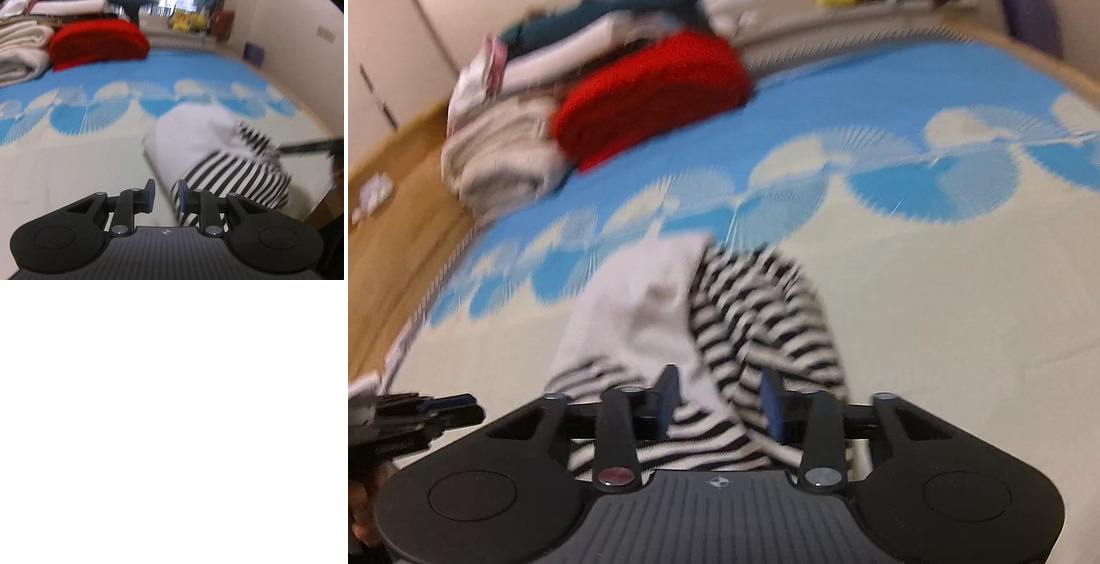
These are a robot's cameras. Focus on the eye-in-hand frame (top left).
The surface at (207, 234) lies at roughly 57 mm from the camera.
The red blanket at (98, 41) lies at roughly 618 mm from the camera.
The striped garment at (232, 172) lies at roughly 204 mm from the camera.
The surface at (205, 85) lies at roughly 648 mm from the camera.
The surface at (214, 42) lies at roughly 1302 mm from the camera.
